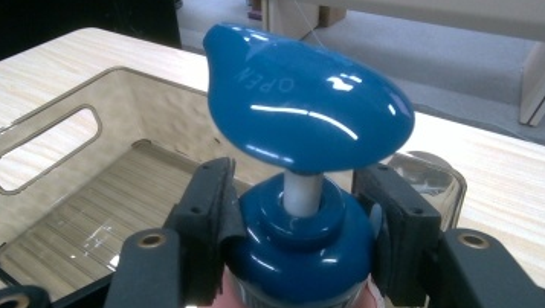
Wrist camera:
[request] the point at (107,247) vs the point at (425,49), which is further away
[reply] point at (425,49)
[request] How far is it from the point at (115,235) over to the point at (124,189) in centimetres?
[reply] 4.4
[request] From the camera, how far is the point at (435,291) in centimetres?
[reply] 6.8
